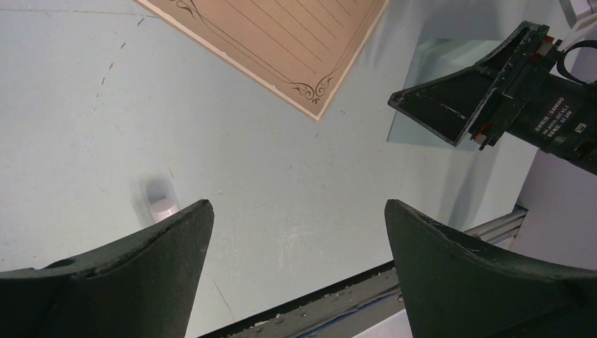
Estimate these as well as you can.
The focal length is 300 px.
How much more must the gripper move forward for its fingers to be level with the paper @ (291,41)?
16.8 centimeters

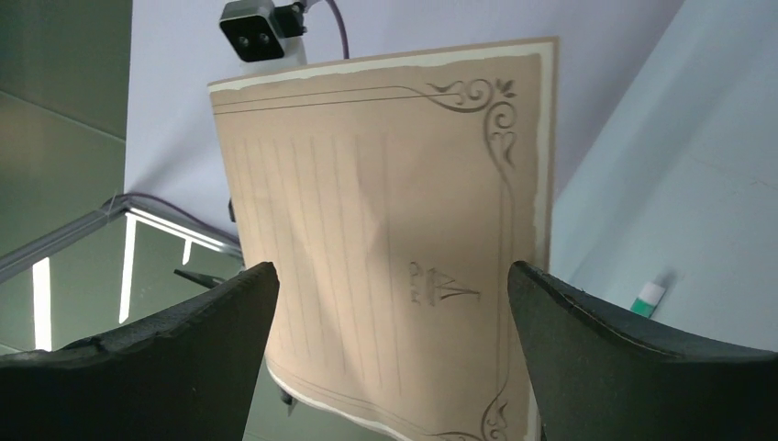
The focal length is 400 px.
How much more must the gripper move forward for its fingers to be level with the paper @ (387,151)?
4.3 centimeters

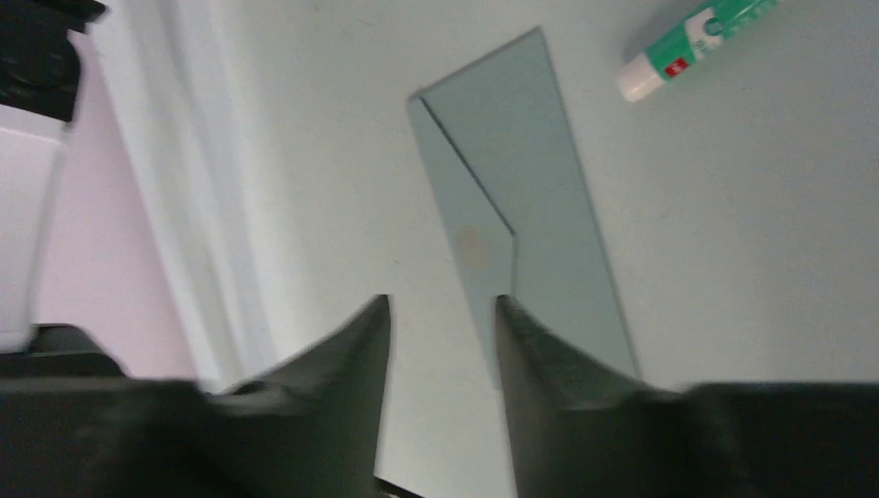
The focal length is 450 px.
How much more must the gripper move forward for its fingers to be level with the green-and-white glue stick?
10.6 centimeters

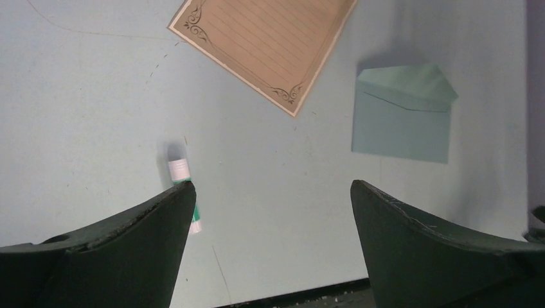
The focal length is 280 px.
How much more must the gripper move forward for its fingers to be level with the paper @ (267,38)?
26.5 centimeters

